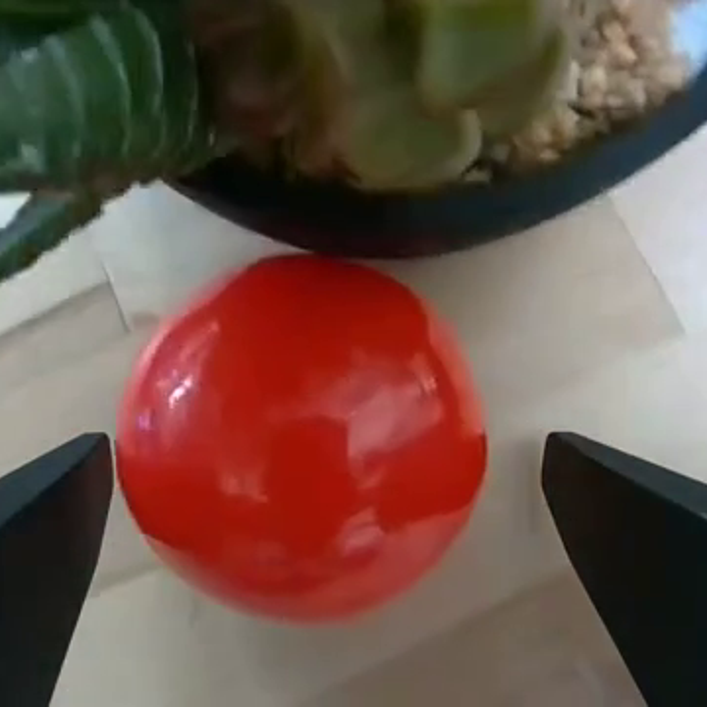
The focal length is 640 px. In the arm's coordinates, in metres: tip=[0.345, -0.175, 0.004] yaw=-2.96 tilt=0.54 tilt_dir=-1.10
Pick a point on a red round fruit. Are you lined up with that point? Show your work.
Red round fruit: pixel (303, 436)
Where the gripper would land: (348, 461)
Gap right in the image ≈ -0.003 m
Gap up in the image ≈ 0.004 m
Image right, in the arm's axes = (cos(yaw), sin(yaw)) = (cos(-2.96), sin(-2.96)) = (-0.984, -0.181)
Image up, in the arm's axes = (-sin(yaw), cos(yaw)) = (0.181, -0.984)
Move = gap right × image right + gap up × image up = -0.003 × (-0.984, -0.181) + 0.004 × (0.181, -0.984) = (0.004, -0.003) m
New position = tip + move = (0.345, -0.175) + (0.004, -0.003) = (0.349, -0.178) m
Length of the move = √(0.004² + (-0.003)²) = 0.005 m
Lined up (within 0.02 m)? 0.005 < 0.02, so yes
